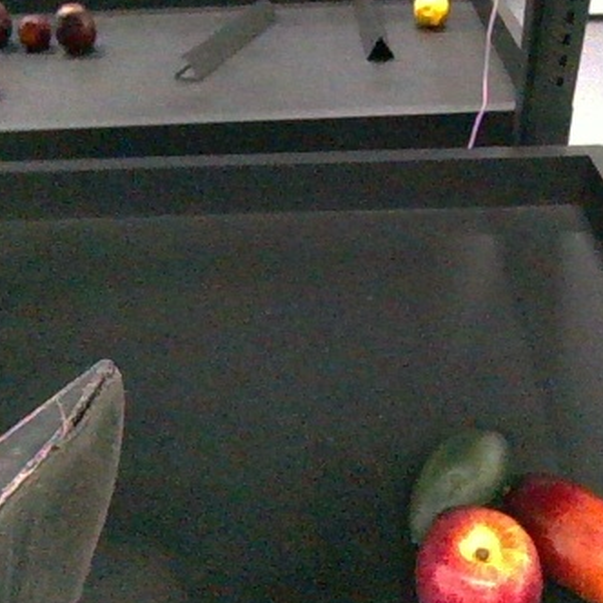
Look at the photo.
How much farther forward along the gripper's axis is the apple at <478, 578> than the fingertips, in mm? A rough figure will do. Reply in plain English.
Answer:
193 millimetres.
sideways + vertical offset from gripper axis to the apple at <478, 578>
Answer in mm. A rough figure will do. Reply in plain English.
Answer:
The sideways and vertical offset from the gripper's axis to the apple at <478, 578> is 62 millimetres right and 327 millimetres down.
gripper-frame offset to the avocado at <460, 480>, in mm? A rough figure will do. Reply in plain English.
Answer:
62 millimetres right, 338 millimetres down and 277 millimetres forward, gripper frame.
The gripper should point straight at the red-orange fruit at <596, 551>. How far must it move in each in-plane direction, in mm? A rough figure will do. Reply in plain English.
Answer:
Approximately 143 millimetres right and 340 millimetres down.
